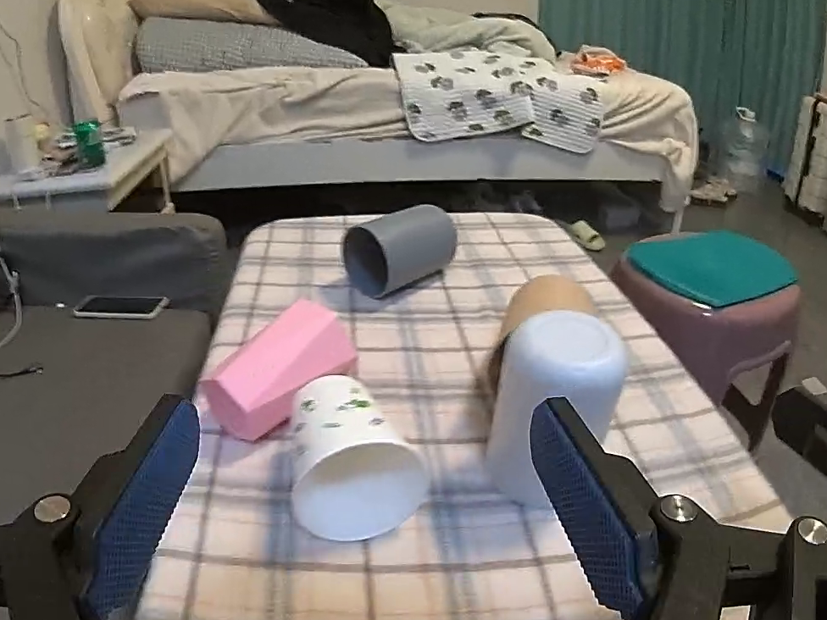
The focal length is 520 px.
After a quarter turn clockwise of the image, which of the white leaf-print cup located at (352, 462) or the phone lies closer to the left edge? The white leaf-print cup.
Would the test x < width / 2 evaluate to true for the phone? Yes.
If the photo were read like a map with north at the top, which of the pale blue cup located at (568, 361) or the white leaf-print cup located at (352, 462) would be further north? The pale blue cup.
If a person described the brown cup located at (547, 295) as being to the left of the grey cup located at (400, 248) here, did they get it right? No.
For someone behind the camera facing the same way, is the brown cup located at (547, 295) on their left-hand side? No.
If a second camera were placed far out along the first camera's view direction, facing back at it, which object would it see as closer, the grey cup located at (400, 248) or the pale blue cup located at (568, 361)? The grey cup.
